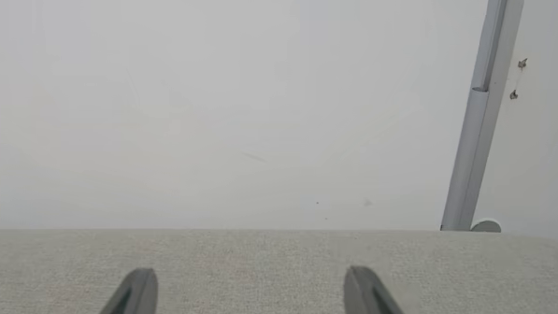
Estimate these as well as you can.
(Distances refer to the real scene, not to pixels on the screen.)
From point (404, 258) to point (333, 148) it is 210 mm.
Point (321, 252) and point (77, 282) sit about 199 mm from each other.
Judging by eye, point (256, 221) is 594 mm from the camera.
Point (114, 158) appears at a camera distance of 553 mm.
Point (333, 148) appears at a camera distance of 567 mm.
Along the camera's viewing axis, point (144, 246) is 392 mm out.
